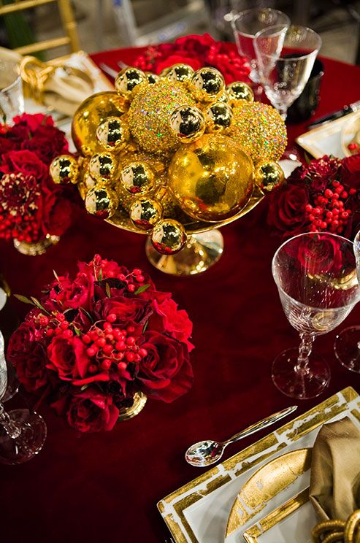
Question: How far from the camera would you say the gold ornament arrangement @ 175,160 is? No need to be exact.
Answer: 40 in.

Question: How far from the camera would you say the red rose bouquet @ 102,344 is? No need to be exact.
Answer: 35 in.

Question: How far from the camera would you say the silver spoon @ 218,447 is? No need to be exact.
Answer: 38 in.

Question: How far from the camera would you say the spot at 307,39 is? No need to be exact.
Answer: 54 in.

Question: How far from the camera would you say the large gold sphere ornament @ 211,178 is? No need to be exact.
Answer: 39 in.

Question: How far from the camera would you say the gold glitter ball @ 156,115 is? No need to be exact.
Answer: 40 in.

